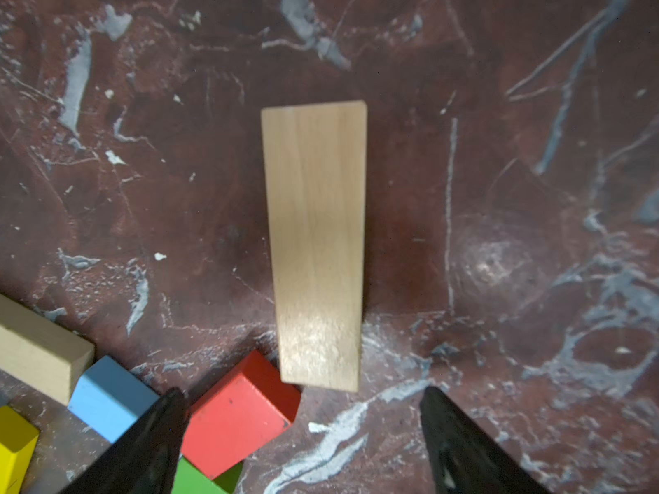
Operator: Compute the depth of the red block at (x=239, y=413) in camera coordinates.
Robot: roughly 4.5 inches
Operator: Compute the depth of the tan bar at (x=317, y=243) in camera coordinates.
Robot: roughly 3.4 inches
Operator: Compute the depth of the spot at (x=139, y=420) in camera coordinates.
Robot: roughly 2.9 inches
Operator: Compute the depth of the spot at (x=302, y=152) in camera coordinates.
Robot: roughly 3.1 inches
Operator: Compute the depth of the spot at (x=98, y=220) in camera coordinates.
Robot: roughly 4.4 inches
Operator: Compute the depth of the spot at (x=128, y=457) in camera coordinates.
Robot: roughly 2.4 inches
